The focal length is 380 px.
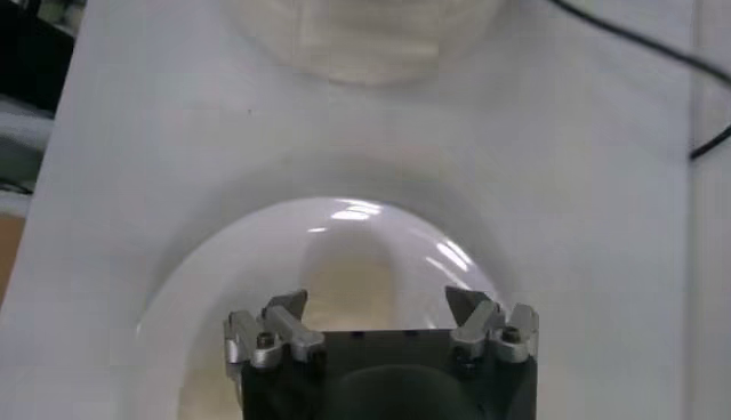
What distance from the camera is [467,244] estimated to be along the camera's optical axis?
347 mm

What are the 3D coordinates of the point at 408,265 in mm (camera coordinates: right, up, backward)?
(35, -42, -326)

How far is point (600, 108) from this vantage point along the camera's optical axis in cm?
38.0

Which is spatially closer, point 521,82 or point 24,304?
point 24,304

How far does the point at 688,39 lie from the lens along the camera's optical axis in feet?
1.31

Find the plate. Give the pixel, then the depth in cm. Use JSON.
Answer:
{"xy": [183, 297], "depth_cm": 29.4}

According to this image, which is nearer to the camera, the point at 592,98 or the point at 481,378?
the point at 481,378

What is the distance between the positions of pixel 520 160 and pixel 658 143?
152 millimetres

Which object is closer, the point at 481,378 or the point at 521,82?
the point at 481,378

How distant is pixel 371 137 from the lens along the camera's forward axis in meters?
0.35

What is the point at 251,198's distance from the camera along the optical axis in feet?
1.09

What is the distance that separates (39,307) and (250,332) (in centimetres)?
26.8

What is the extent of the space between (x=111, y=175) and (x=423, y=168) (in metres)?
0.28

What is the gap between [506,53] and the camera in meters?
0.38

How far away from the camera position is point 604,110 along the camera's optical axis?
1.248 ft

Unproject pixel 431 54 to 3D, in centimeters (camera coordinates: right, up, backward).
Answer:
(6.1, 15.6, -36.0)

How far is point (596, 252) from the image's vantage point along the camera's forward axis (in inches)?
14.11

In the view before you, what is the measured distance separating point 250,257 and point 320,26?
0.715 feet
